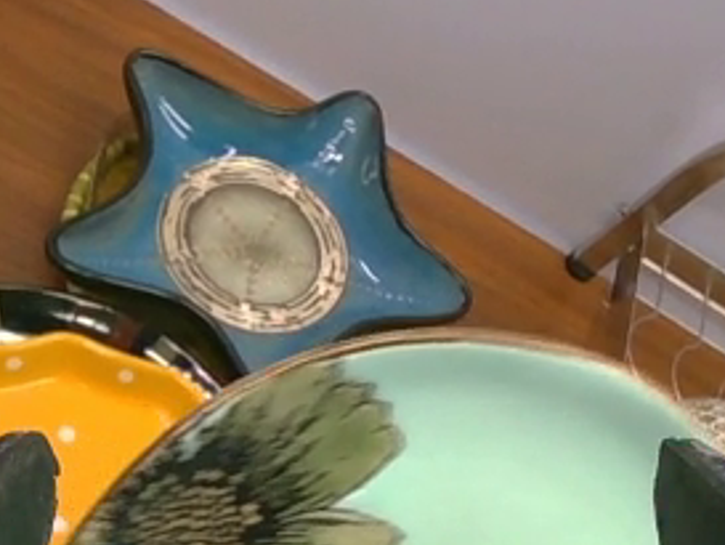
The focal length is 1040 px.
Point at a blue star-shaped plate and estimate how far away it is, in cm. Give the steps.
Position in the image: (306, 168)
Opposite edges: (144, 161), (467, 304)
Span in the image = √((467 - 144)² + (304 - 161)²) = 353 px
True span ≈ 18.2 cm
Distance from the camera = focal length · true span / span in the image = 1040 · 18.2 / 353 = 53.6 cm
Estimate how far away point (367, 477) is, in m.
0.238
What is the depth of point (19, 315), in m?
0.445
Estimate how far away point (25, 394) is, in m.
0.431
